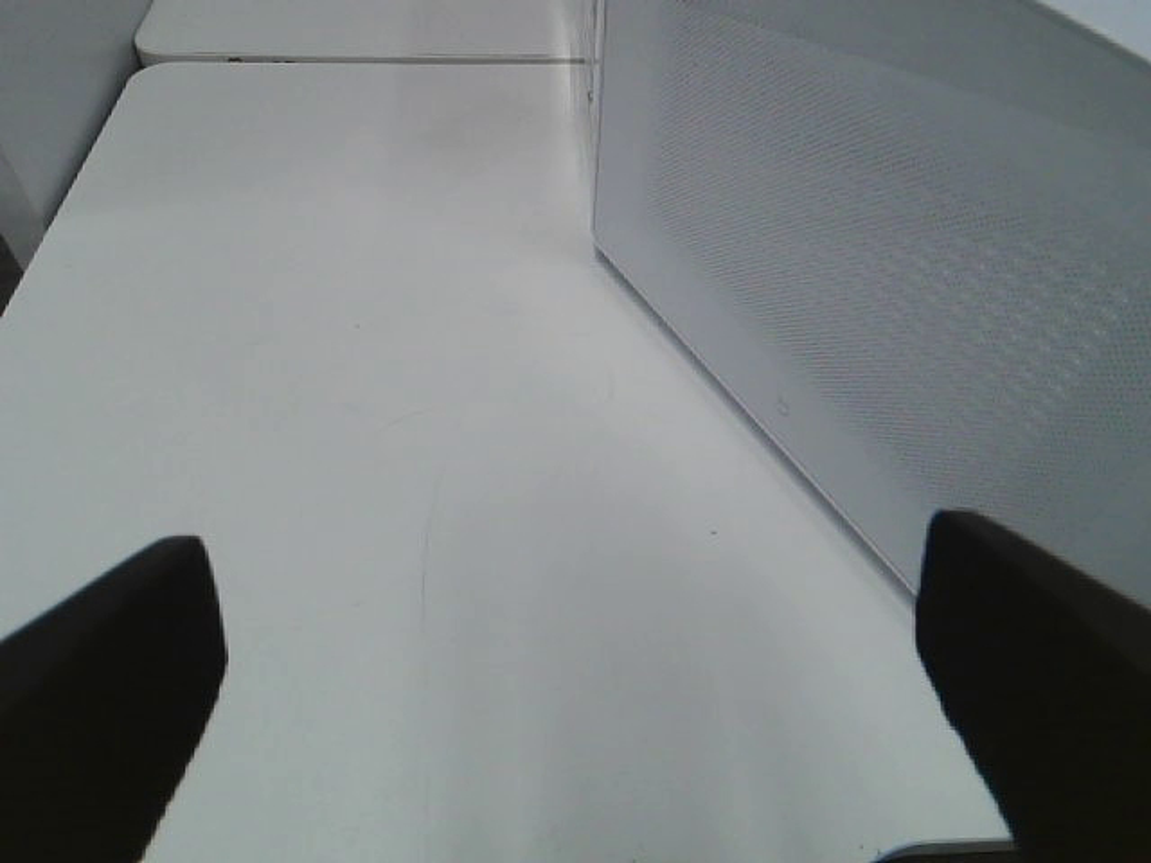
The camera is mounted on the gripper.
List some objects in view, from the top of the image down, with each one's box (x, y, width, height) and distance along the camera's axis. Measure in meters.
1. gray metal panel: [595, 0, 556, 602]; 0.317 m
2. gray metal panel: [0, 0, 149, 228]; 0.597 m

